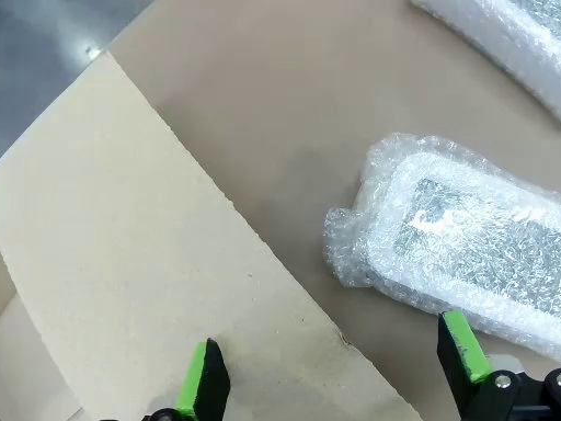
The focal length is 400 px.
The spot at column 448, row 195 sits 21.5 cm from the camera.
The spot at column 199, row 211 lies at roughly 15.1 cm from the camera.
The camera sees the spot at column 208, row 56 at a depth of 30.7 cm.
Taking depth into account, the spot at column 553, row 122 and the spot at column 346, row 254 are 21.6 cm apart.
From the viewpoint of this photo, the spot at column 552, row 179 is 26.0 cm away.
